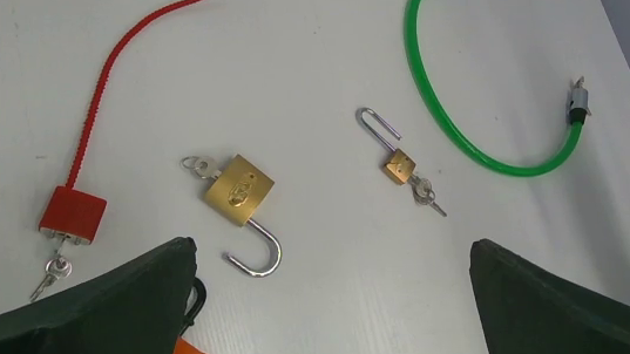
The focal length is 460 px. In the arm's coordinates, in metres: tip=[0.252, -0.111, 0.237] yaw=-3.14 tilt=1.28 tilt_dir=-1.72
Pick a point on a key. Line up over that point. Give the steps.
Key: pixel (59, 269)
Going straight down, the gripper lands at: (197, 313)
Gap right in the image ≈ -0.095 m
Gap up in the image ≈ 0.023 m
Image right, in the arm's axes = (cos(yaw), sin(yaw)) = (cos(-3.14), sin(-3.14)) = (-1.000, -0.002)
Image up, in the arm's axes = (-sin(yaw), cos(yaw)) = (0.002, -1.000)
Move = gap right × image right + gap up × image up = -0.095 × (-1.000, -0.002) + 0.023 × (0.002, -1.000) = (0.095, -0.023) m
Goal = tip + move = (0.252, -0.111) + (0.095, -0.023) = (0.347, -0.134) m
Distance to move = √(0.095² + (-0.023)²) = 0.098 m
Lined up before moving (within 0.02 m)? 0.098 ≥ 0.02, so no
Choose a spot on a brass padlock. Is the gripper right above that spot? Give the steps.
Brass padlock: pixel (241, 186)
Going straight down, the gripper lands at: (197, 313)
Gap right in the image ≈ 0.020 m
Gap up in the image ≈ 0.098 m
Image right, in the arm's axes = (cos(yaw), sin(yaw)) = (cos(-3.14), sin(-3.14)) = (-1.000, -0.002)
Image up, in the arm's axes = (-sin(yaw), cos(yaw)) = (0.002, -1.000)
Move = gap right × image right + gap up × image up = 0.020 × (-1.000, -0.002) + 0.098 × (0.002, -1.000) = (-0.020, -0.098) m
Goal = tip + move = (0.252, -0.111) + (-0.020, -0.098) = (0.232, -0.209) m
Distance to move = √((-0.020)² + (-0.098)²) = 0.100 m
Lined up (within 0.02 m)? 0.100 ≥ 0.02, so no
